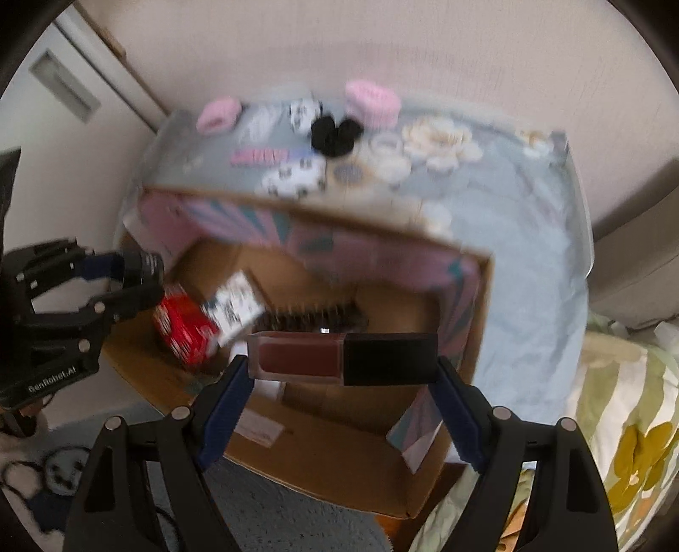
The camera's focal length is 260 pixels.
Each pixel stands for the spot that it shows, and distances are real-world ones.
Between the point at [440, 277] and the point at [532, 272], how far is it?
13.0 centimetres.
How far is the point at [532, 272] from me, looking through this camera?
21.3 centimetres.
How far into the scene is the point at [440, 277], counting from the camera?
17.8 centimetres.
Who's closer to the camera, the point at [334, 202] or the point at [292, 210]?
The point at [292, 210].
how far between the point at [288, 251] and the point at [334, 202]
8.4 centimetres.
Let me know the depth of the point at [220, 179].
30.1 centimetres.
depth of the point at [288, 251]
21.8 centimetres.
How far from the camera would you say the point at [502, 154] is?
24.8 centimetres.
